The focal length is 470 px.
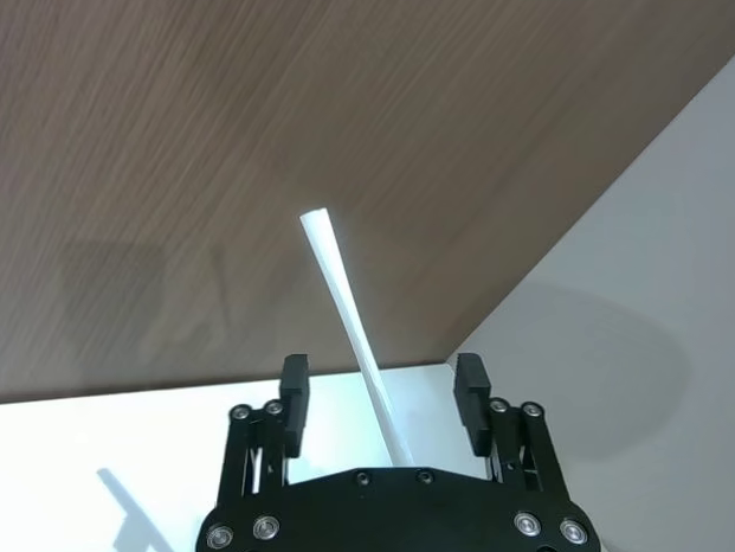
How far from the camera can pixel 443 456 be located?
1.845 feet

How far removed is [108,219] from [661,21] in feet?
1.478

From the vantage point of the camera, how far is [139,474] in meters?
0.299

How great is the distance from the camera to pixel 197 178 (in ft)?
0.809

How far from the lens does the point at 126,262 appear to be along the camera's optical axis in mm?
261

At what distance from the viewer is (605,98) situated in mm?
432

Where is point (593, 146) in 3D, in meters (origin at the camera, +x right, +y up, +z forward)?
(0.240, 0.138, 0.493)

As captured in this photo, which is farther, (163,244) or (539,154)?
(539,154)

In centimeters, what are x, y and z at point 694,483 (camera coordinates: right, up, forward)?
(38.3, -24.3, 54.1)

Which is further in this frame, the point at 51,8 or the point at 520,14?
the point at 520,14

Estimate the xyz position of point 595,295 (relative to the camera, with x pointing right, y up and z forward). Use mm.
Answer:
(304, -26, 618)

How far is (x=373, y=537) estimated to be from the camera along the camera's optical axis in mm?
102

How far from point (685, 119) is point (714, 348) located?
27.8cm

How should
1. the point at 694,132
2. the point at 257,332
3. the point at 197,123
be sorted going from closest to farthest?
the point at 197,123 → the point at 257,332 → the point at 694,132

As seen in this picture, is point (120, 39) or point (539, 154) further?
point (539, 154)

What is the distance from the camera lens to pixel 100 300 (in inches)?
10.61

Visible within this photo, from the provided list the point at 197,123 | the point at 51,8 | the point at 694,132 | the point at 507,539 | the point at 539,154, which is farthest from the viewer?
the point at 694,132

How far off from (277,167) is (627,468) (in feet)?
1.914

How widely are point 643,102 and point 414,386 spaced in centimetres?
43.8

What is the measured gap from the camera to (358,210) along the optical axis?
0.347m

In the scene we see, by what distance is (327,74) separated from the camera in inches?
9.62

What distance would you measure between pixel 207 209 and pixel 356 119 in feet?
0.337

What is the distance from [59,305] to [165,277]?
5.7 cm
